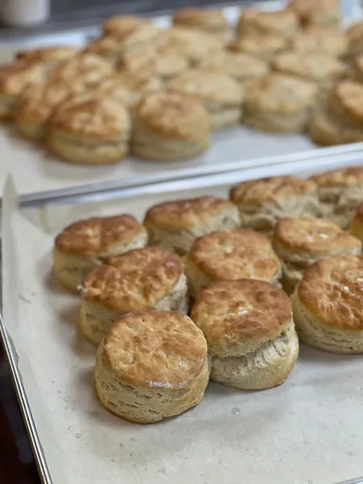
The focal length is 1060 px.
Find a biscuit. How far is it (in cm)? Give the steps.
Position in the image: (152, 366)
Endpoints: (100, 401), (202, 332)
Size in the image = √((202 - 100)² + (401 - 332)²) = 123 px
Actual size ≈ 7.6 cm
Depth = focal length × actual size / size in the image = 1060 × 7.6 / 123 = 65.5 cm
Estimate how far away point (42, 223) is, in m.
0.87
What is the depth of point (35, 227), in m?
0.86
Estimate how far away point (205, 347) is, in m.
0.67
